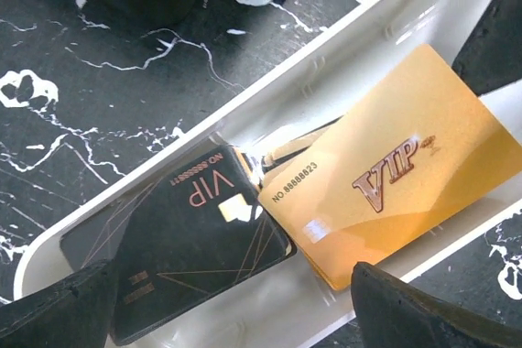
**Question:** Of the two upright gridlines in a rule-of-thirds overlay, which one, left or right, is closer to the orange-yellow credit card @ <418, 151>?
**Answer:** right

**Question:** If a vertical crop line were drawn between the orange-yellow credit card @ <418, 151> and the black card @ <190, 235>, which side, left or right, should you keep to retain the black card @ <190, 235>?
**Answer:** left

